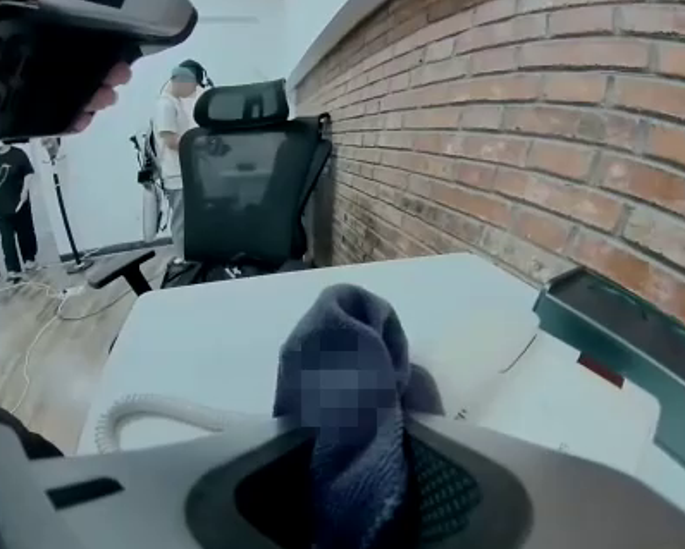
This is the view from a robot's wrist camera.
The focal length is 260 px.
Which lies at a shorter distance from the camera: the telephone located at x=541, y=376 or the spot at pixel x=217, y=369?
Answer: telephone located at x=541, y=376
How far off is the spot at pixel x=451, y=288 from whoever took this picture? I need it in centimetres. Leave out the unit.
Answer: 38.2
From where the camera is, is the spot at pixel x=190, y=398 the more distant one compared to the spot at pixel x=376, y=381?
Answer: Yes.
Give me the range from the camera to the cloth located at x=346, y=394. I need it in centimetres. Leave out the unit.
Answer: 8.1
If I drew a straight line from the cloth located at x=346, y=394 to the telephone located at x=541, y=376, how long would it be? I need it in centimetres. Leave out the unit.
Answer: 14.5
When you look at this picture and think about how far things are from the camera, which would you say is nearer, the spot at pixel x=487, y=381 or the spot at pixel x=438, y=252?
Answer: spot at pixel x=487, y=381
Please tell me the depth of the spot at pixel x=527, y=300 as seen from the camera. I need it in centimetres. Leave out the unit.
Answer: 35.6
